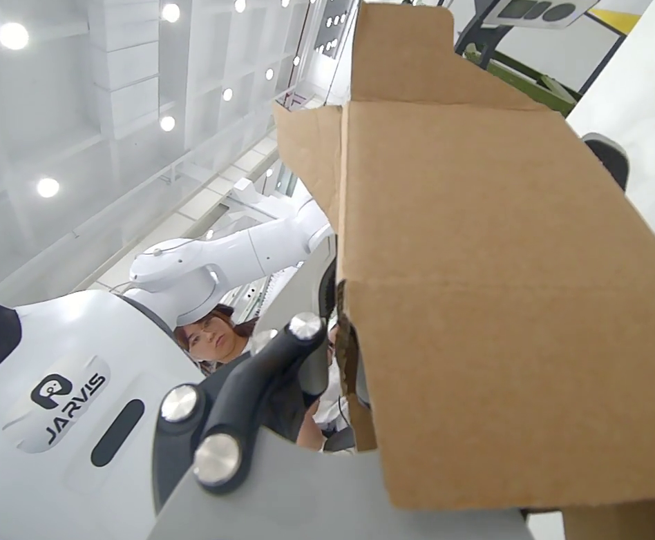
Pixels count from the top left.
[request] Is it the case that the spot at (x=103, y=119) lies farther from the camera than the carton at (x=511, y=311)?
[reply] Yes.
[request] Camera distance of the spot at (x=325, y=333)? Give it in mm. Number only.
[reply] 85
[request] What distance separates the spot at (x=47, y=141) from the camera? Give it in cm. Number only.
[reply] 380.4
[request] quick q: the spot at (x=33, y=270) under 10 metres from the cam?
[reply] Yes.
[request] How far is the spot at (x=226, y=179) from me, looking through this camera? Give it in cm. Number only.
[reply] 590.2
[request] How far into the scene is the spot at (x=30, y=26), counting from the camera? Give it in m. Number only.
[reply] 3.028
